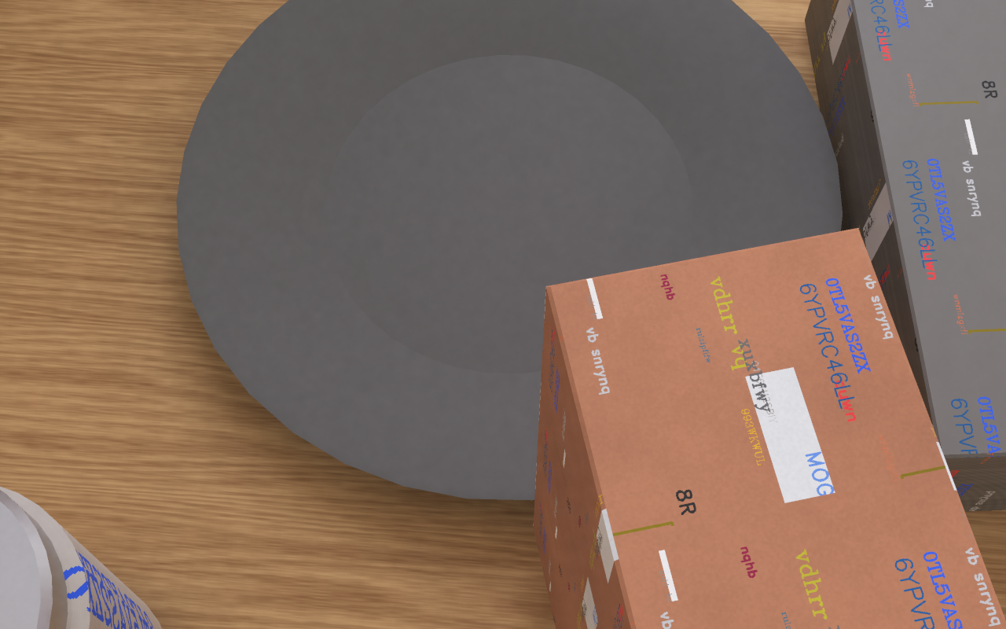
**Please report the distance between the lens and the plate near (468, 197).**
17.9 inches

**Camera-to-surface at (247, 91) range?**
18.2 inches

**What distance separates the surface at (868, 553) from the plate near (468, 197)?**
9.9 inches

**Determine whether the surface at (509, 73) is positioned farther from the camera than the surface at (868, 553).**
Yes

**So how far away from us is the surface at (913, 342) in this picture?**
14.9 inches

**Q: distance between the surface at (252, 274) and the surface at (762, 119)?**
7.3 inches

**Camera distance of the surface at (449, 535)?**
16.0 inches

